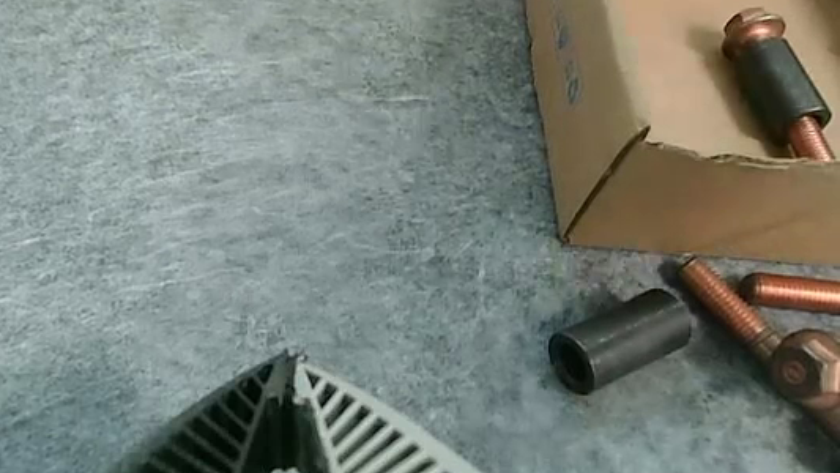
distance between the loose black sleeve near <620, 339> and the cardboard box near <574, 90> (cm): 7.8
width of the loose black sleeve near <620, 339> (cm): 1.7
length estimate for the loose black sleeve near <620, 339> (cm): 3.9
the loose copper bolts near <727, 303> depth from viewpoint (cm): 20.3
